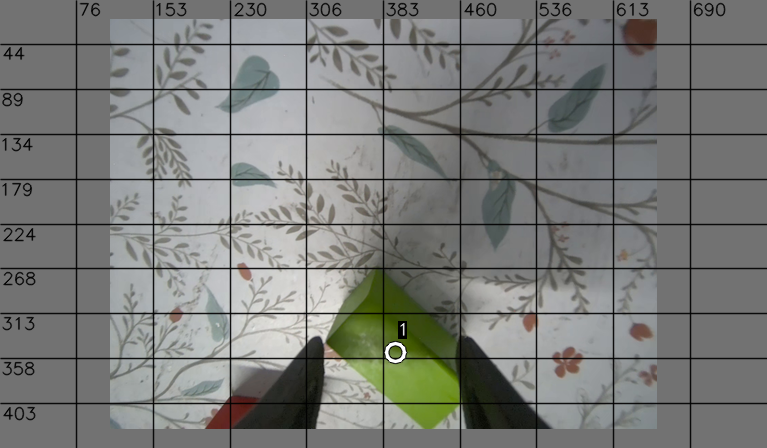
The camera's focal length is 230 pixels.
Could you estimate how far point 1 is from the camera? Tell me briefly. The depth of point 1 is 92 mm.
